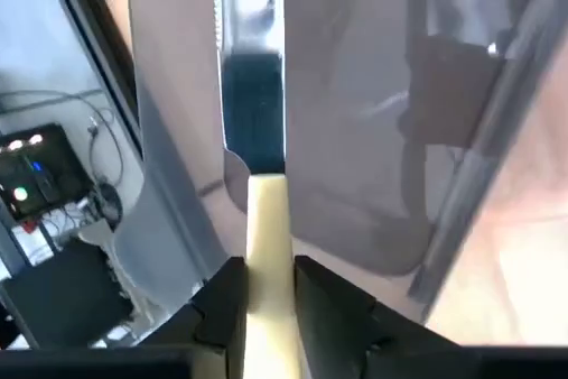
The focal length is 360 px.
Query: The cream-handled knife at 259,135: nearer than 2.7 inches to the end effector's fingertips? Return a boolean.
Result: true
